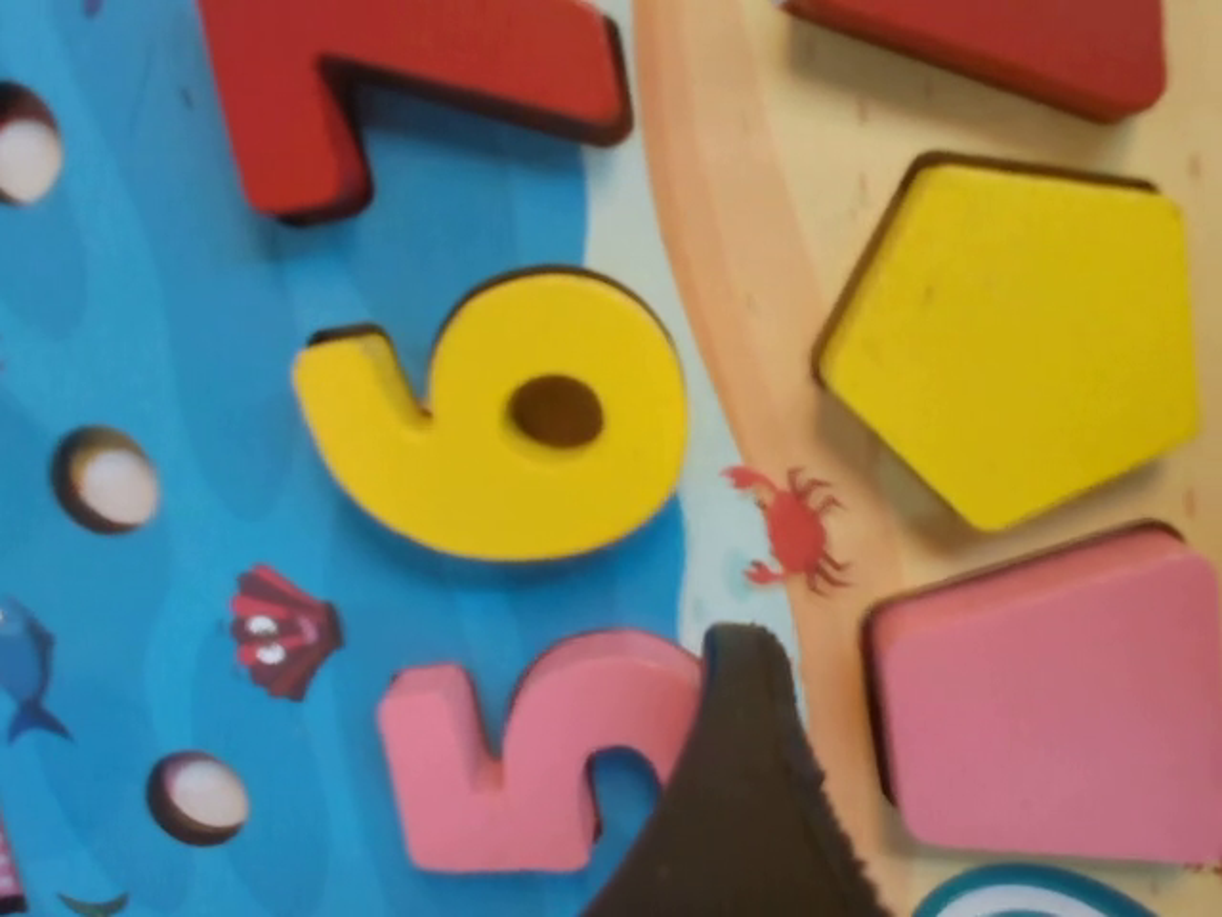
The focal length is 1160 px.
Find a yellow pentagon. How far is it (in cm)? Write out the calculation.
Pixel: (1012, 335)
Endpoints: (986, 531), (1036, 167)
Apparent size = sqrt((1036 - 986)^2 + (531 - 167)^2) = 367 px
Real size ≈ 3.5 cm
Depth = focal length * real size / apparent size = 1160 * 3.5 / 367 = 11.1 cm
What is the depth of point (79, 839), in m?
0.14
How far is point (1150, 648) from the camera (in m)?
0.12
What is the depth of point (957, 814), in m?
0.12
